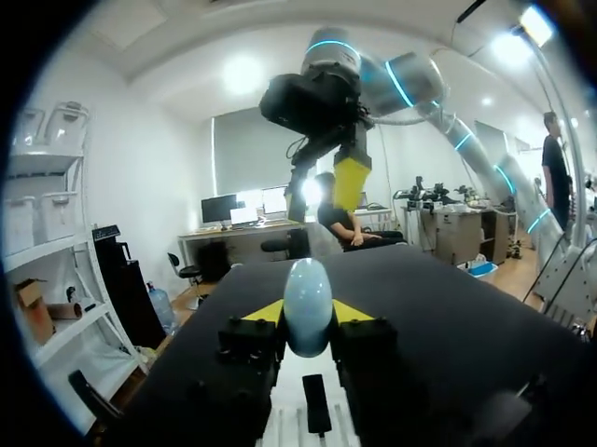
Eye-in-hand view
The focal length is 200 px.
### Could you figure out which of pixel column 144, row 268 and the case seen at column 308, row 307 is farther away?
pixel column 144, row 268

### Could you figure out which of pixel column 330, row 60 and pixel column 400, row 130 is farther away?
pixel column 400, row 130

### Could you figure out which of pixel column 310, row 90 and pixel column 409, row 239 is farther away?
pixel column 409, row 239

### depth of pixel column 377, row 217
8.5 feet

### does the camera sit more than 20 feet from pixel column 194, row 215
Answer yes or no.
no

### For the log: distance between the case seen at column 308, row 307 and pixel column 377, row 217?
8.8 feet

